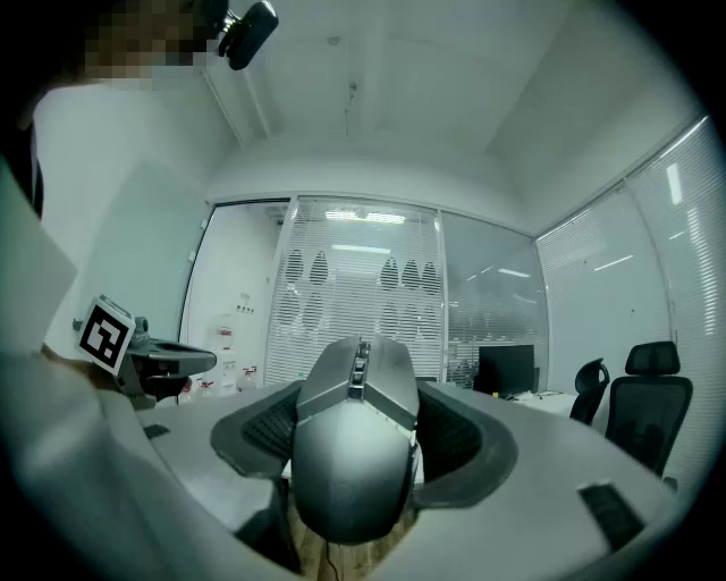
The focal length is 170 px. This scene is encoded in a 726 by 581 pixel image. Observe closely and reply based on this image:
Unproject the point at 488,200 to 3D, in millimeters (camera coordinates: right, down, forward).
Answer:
(1272, -961, 1395)

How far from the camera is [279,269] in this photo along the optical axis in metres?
1.140

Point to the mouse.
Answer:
[351,460]

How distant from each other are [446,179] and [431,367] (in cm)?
169.0

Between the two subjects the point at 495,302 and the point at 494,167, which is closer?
the point at 495,302

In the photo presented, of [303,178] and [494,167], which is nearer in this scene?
[303,178]

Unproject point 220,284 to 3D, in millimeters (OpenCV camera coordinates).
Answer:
(-1361, -95, 1348)

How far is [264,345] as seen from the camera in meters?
0.997

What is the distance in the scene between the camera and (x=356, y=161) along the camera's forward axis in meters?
1.365

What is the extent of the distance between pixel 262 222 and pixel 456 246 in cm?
178.8

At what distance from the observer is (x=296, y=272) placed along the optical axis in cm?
118.3

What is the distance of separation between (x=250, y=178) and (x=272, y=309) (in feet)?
4.288

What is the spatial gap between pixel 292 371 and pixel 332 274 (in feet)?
2.362

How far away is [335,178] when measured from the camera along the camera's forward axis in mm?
1308

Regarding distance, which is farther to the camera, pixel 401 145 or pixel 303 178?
pixel 401 145

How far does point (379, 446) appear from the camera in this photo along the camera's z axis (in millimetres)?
65

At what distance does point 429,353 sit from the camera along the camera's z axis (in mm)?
1103

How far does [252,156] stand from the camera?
4.398 feet
